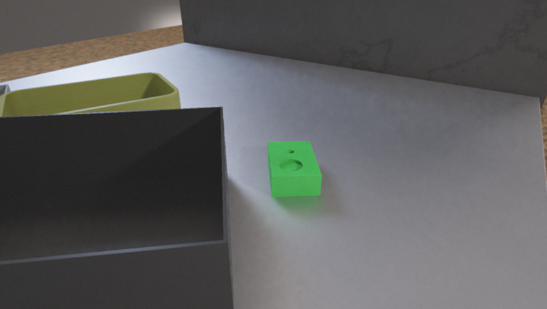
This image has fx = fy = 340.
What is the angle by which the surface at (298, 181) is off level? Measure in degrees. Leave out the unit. 90
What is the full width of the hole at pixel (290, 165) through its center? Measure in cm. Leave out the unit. 3
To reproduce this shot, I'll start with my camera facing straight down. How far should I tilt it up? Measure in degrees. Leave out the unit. 61
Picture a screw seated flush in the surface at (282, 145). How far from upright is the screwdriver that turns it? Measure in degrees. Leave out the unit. 0
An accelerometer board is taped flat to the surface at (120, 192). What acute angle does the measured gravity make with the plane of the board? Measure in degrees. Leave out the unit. 90
